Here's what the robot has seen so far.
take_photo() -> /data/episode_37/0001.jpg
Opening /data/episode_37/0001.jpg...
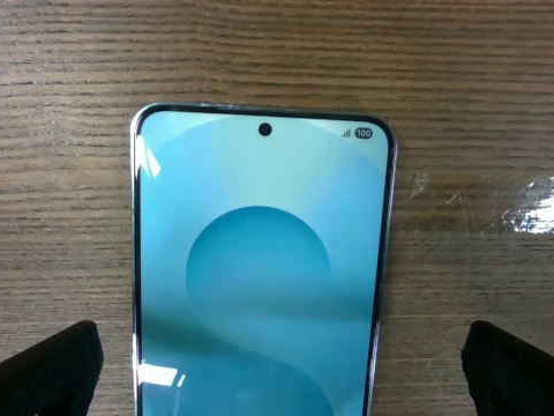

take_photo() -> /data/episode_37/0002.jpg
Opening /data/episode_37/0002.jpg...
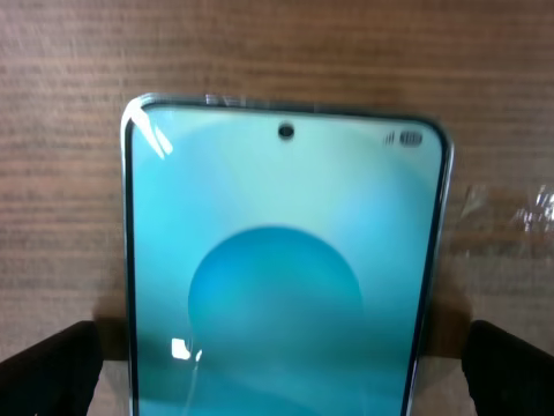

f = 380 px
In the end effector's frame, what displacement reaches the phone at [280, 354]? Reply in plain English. 1 mm left, 3 mm down and 1 mm back in the gripper frame.
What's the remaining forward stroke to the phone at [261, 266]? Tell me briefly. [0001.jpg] 20 mm from the fingertips.
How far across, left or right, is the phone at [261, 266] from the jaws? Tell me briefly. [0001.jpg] Approximately 6 mm left.
